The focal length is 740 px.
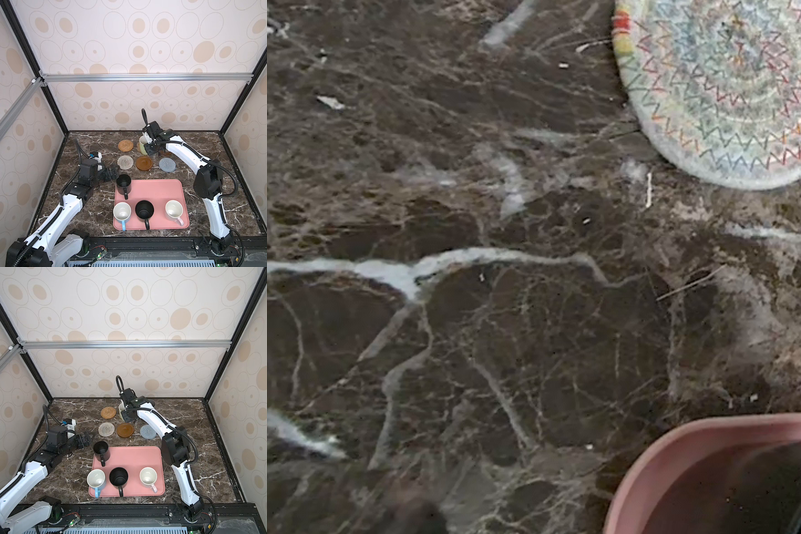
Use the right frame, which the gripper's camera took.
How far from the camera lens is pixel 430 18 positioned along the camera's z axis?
11.02 inches

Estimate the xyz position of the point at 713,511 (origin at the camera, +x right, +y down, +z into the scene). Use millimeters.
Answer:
(50, 63, 216)

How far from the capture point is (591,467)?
0.852 feet

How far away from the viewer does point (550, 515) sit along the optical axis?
0.256 meters

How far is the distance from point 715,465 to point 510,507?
61mm

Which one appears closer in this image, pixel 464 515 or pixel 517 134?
pixel 464 515

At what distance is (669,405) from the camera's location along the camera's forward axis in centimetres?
26.6

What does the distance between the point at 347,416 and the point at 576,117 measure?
11.0cm

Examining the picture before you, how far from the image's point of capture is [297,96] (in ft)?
0.880

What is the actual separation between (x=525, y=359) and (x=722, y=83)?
11.8 centimetres

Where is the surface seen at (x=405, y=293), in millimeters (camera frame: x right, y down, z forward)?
(-34, 6, 262)

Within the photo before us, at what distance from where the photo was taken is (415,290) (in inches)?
10.33

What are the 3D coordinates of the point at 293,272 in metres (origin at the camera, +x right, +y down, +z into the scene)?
(-0.063, -0.001, 0.259)

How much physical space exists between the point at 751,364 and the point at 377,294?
12.3 centimetres

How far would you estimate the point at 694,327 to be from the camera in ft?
0.894

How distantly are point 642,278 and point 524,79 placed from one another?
79mm

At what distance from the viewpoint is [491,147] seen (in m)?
0.274

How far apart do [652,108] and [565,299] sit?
0.071 metres

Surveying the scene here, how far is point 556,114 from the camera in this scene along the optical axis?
0.280 m
